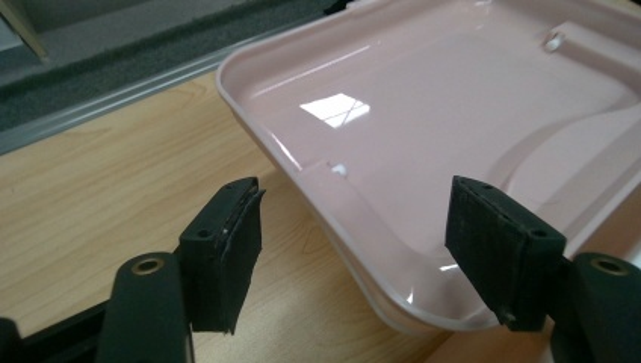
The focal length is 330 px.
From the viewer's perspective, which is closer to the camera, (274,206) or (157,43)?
(274,206)

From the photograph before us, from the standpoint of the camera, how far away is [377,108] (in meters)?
0.173

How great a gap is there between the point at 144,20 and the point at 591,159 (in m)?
1.448

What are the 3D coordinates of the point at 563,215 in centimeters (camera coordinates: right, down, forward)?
(9.3, 1.3, 12.4)

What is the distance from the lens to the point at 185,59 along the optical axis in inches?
44.35

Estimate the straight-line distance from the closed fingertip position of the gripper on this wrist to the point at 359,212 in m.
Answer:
0.017

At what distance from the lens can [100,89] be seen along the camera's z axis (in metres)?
1.038

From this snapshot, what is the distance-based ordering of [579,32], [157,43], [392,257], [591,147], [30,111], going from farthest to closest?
1. [157,43]
2. [30,111]
3. [579,32]
4. [591,147]
5. [392,257]

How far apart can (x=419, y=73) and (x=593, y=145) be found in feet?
0.300

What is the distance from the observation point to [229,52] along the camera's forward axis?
1.159 m

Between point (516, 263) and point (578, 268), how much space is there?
1.1 cm

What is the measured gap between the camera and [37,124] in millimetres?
960

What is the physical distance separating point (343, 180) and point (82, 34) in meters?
1.430

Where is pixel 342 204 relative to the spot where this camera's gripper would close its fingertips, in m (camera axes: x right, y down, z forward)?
(-0.002, 0.003, 0.016)

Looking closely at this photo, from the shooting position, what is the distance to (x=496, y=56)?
0.657 ft

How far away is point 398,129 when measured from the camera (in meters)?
0.165

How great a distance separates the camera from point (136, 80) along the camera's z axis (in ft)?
3.499

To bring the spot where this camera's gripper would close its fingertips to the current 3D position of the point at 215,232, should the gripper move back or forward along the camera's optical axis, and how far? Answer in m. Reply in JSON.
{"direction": "back", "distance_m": 0.043}

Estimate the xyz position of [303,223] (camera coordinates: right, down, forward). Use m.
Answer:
(-0.011, 0.029, 0.229)

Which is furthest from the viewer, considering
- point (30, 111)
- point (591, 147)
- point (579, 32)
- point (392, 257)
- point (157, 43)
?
point (157, 43)

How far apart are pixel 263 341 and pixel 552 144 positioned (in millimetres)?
182

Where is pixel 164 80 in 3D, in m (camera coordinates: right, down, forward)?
(-0.511, -0.329, 1.072)

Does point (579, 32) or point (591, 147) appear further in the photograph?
point (579, 32)

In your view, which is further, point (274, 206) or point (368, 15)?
point (274, 206)

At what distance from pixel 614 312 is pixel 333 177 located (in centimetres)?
9.5

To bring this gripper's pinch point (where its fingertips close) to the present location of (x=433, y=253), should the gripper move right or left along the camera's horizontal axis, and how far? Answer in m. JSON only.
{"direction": "right", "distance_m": 0.031}

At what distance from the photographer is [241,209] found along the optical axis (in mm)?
82
